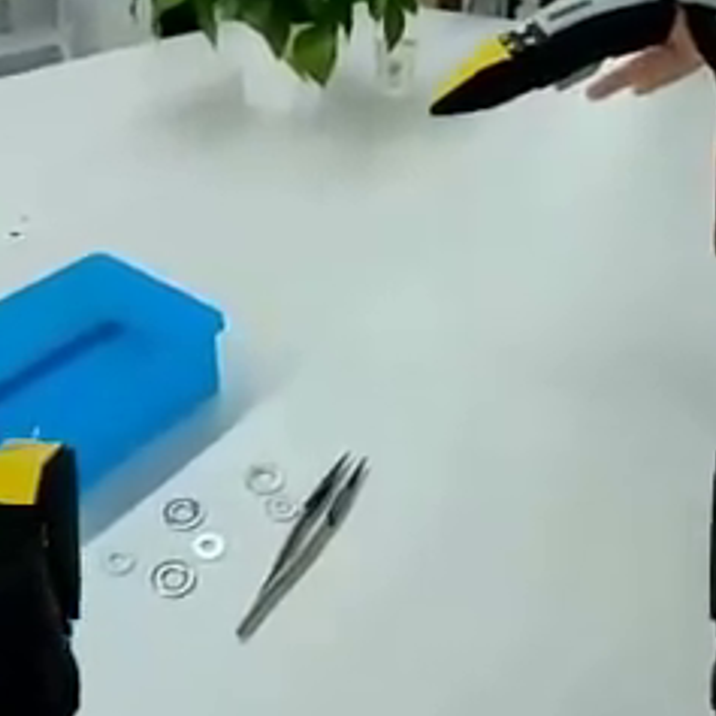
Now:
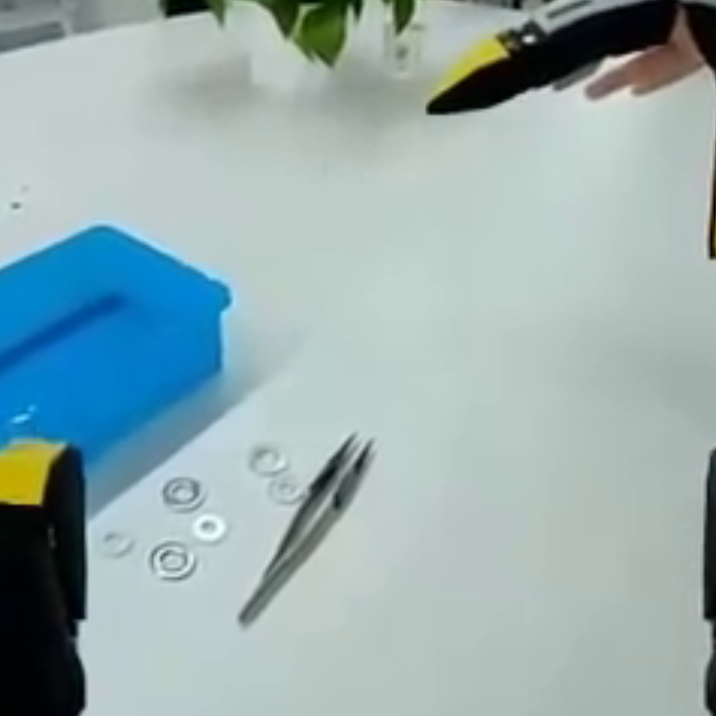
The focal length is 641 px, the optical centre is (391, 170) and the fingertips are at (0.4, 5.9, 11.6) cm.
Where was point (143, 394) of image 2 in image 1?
[141, 418]
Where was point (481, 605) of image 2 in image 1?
[474, 615]
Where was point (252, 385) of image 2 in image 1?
[248, 406]
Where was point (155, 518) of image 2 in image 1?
[156, 537]
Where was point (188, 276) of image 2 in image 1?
[183, 302]
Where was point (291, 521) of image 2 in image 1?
[287, 537]
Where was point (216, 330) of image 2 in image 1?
[211, 354]
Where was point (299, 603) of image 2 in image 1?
[295, 615]
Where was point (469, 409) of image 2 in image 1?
[463, 423]
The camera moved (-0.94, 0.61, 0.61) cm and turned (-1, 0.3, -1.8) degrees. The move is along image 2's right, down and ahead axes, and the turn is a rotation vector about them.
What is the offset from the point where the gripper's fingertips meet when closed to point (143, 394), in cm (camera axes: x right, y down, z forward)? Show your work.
In image 1: (141, 418)
Lens distortion: too large to triangulate
Depth by eye ≈ 29.3 cm
Right of the camera ≈ -12.5 cm
Down from the camera ≈ 11.3 cm
From the fingertips = (right, down, depth) − fingertips = (-12.5, 11.3, 29.3) − (0.4, 5.9, 11.6) = (-12.9, 5.4, 17.7) cm
Between the fingers? no
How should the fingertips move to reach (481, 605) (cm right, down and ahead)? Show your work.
In image 1: (474, 615)
Lens distortion: too large to triangulate
Depth by eye ≈ 21.9 cm
Right of the camera ≈ 3.8 cm
Down from the camera ≈ 18.0 cm
From the fingertips = (right, down, depth) − fingertips = (3.8, 18.0, 21.9) − (0.4, 5.9, 11.6) = (3.4, 12.1, 10.3) cm
Between the fingers? no
